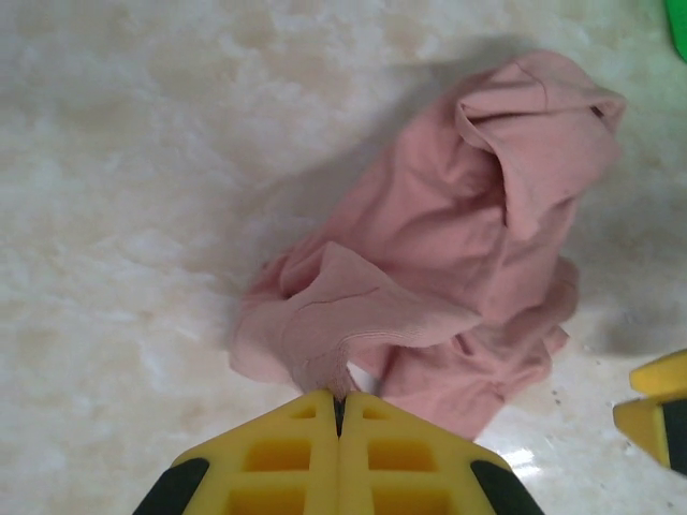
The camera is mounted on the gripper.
Pixel [430, 358] sits 31.2 cm from the camera.
Seen from the camera, the pinched t-shirt at [451, 247] lies at a depth of 31.1 cm.
The distance between the lens and pixel [296, 72] is 35.9 cm.
A straight line from pixel [684, 281] to the pinched t-shirt at [451, 247] would be 26.0 cm long.
The camera sees pixel [277, 54] at a depth of 35.8 cm.
Along the camera's viewing axis, pixel [684, 281] is 39.4 cm out.
Looking through the camera, pixel [638, 29] is about 41.2 cm away.
